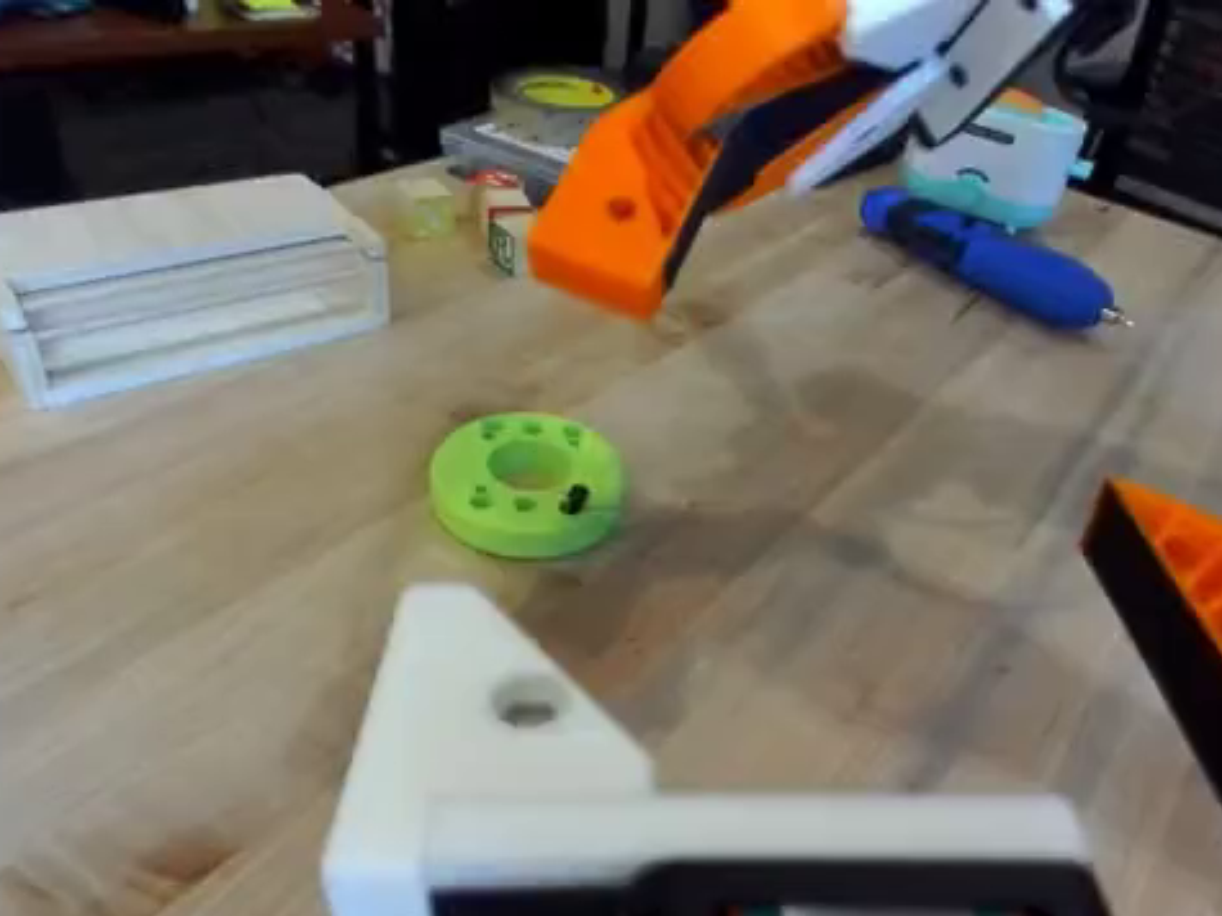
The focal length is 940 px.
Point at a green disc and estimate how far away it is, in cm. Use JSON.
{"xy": [526, 472], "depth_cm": 44.8}
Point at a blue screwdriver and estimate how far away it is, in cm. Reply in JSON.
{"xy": [1017, 271], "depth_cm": 65.0}
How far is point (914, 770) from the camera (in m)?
0.34
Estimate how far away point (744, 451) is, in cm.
49.3
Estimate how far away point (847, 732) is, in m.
0.35
